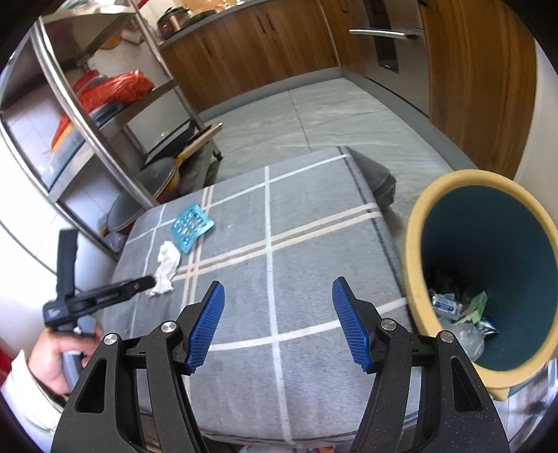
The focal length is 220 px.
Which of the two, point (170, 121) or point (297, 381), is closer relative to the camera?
point (297, 381)

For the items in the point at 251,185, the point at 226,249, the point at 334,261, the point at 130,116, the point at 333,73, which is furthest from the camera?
the point at 333,73

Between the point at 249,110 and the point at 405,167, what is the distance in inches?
44.27

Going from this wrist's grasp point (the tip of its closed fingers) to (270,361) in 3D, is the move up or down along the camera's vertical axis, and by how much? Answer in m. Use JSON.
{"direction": "down", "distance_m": 0.092}

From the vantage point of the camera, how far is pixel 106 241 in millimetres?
581

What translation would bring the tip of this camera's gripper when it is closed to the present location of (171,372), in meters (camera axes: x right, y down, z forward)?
(-0.035, 0.008, -0.079)

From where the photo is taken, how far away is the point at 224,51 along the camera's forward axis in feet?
3.481

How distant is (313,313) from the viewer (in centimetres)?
20.2

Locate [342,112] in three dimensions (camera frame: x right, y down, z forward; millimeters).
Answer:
(304, -569, 893)

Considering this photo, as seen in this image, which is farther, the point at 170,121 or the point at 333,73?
the point at 333,73

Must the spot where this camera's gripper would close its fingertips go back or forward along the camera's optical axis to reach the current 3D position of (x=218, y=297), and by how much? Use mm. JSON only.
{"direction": "back", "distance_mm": 24}

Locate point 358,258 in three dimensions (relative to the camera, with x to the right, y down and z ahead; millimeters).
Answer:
(85, 30, 220)

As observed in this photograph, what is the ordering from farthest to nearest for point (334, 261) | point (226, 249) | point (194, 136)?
1. point (194, 136)
2. point (226, 249)
3. point (334, 261)

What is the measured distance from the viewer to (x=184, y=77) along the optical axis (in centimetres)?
117.6

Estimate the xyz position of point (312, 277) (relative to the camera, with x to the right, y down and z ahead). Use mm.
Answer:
(35, 51, 227)

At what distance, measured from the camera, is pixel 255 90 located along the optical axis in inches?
52.42

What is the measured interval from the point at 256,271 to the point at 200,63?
5.232 feet

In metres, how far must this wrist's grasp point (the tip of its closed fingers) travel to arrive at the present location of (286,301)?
0.099

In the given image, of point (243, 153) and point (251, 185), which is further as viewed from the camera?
point (243, 153)

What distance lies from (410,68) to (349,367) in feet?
2.716

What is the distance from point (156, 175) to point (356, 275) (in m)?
0.654

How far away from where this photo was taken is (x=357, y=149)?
27.19 inches

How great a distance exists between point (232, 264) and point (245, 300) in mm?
57

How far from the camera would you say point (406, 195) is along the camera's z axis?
513 millimetres

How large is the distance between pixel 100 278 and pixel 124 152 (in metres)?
0.591

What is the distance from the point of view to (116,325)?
0.274m

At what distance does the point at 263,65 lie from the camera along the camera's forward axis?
3.871 ft
